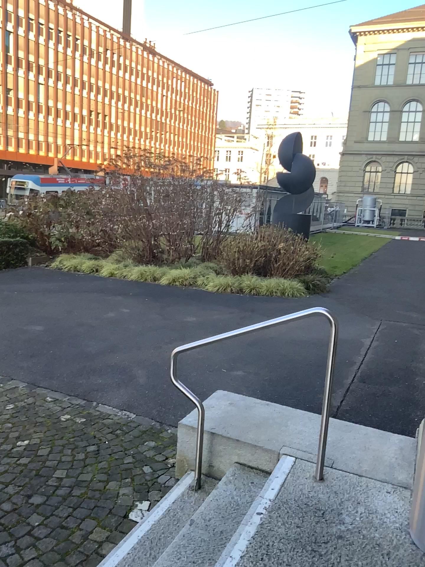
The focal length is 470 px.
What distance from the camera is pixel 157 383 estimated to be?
4891 millimetres

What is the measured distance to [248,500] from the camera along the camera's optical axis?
8.62 feet

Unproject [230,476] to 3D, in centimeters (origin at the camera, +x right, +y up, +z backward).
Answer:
(12, -123, -292)

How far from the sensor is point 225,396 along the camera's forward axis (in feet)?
12.1

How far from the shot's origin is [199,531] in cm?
241

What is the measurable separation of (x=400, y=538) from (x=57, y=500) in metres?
2.02

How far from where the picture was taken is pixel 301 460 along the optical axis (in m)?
2.86

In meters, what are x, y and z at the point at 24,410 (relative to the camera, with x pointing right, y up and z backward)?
(-1.66, -1.17, -4.17)

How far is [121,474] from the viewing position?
130 inches

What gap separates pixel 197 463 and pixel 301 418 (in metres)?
0.82

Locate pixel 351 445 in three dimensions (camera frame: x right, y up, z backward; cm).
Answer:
(92, -110, -308)

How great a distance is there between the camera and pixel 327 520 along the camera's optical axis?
2.34m

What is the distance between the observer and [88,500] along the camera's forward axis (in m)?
2.99

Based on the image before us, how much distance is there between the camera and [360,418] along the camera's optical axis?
14.6 ft
